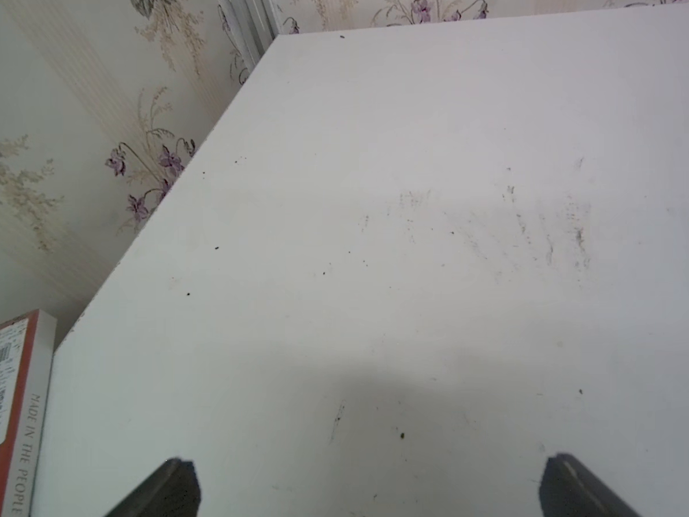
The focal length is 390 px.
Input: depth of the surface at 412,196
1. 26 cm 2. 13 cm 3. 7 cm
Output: 1. 26 cm
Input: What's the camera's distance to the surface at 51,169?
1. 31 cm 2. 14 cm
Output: 1. 31 cm
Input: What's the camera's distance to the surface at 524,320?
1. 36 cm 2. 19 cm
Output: 2. 19 cm
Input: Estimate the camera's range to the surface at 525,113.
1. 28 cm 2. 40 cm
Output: 1. 28 cm
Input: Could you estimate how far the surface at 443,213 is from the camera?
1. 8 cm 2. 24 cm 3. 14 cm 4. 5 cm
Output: 2. 24 cm
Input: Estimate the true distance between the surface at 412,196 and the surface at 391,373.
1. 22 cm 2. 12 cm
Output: 2. 12 cm
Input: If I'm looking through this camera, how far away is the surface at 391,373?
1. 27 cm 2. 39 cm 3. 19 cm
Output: 3. 19 cm
